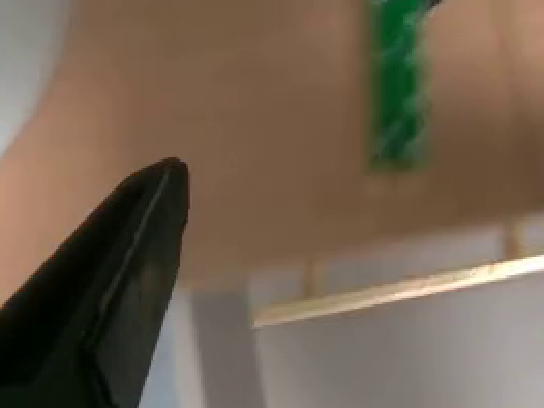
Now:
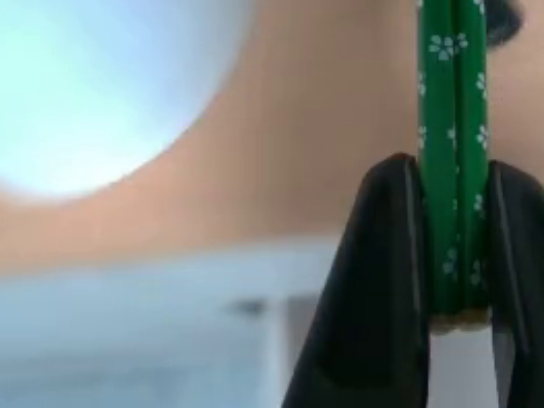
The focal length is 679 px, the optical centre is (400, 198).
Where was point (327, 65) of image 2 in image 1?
[189, 46]
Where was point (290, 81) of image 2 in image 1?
[140, 72]
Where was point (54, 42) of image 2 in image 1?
out of view
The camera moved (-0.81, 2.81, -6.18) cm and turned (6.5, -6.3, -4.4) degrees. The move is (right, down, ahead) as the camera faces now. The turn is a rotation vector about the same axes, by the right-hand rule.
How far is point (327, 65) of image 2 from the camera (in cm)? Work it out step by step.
Same point in image 1: (189, 46)
Lens distortion: small
Corrected for the turn = (189, 46) rotated by (-6.5, 6.3, 4.4) degrees = (280, 116)
Shift in y = 116 - 65 = 51 px
Pixels from centre = 116 - 198 = -82 px
Depth = (focal length * move down - pixels from centre * move ahead) / shift = (679 * 2.81 - (-82) * (-6.18)) / 51 = (1907.99 - 506.76) / 51 = 1401.23 / 51 = 27.5 cm
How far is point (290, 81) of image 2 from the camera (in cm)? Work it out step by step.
Same point in image 1: (140, 72)
Lens distortion: small
Corrected for the turn = (140, 72) rotated by (-6.5, 6.3, 4.4) degrees = (233, 138)
Shift in x = 233 - 290 = -57 px
Pixels from centre = 233 - 400 = -167 px
Depth = (focal length * move right - pixels from centre * move ahead) / shift = (679 * (-0.81) - (-167) * (-6.18)) / (-57) = (-549.99 - 1032.06) / (-57) = -1582.05 / (-57) = 27.8 cm
